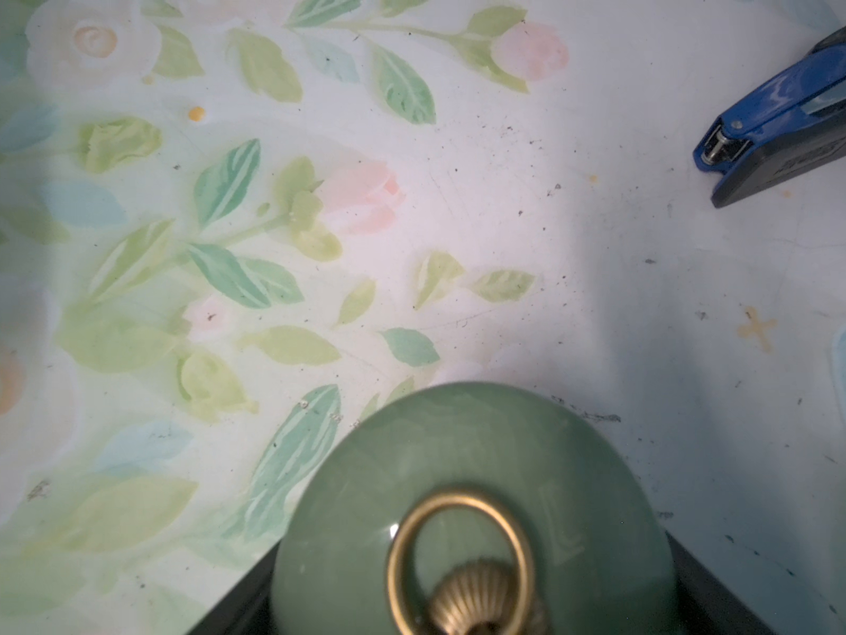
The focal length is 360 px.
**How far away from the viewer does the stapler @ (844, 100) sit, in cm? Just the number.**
18

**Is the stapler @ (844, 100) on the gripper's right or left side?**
right

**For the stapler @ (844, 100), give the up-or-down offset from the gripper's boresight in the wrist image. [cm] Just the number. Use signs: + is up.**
10

